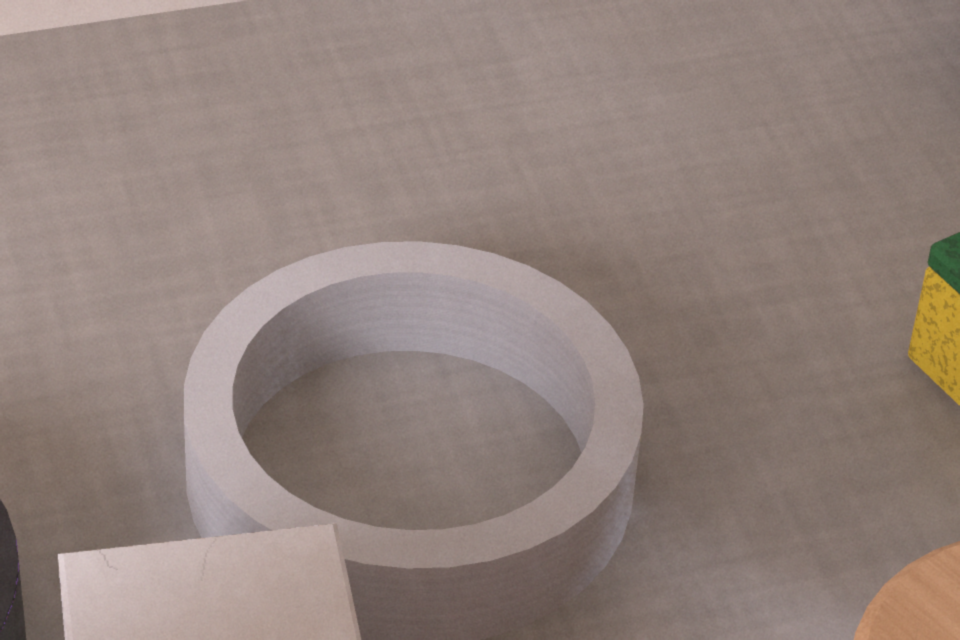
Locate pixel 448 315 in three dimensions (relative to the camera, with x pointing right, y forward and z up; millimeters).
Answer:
(-7, 618, 1)

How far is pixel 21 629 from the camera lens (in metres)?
0.541

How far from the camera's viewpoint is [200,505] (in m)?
0.576

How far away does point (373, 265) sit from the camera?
2.004ft

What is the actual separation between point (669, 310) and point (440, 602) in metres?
0.115

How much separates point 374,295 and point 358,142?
7.6 centimetres

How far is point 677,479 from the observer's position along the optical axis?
60.1 centimetres

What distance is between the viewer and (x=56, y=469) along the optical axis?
59.5 cm

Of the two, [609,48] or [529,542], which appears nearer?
[529,542]

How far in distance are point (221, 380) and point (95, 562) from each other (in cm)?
8.3

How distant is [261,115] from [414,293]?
0.091 metres

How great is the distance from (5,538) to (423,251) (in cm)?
12.5

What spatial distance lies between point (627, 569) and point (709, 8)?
197 millimetres

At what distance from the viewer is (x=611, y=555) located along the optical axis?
584 mm

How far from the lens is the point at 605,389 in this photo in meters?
0.586

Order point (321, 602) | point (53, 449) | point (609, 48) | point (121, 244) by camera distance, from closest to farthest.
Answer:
1. point (321, 602)
2. point (53, 449)
3. point (121, 244)
4. point (609, 48)

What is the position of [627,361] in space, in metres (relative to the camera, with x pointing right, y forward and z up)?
(0.031, 0.593, -0.009)

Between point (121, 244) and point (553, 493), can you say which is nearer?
point (553, 493)

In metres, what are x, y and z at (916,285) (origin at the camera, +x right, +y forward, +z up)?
(0.102, 0.650, 0.008)

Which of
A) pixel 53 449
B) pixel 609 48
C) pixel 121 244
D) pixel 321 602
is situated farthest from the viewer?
pixel 609 48

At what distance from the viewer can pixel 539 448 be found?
606 millimetres

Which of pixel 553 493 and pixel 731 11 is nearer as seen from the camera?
pixel 553 493

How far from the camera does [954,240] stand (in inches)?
24.00
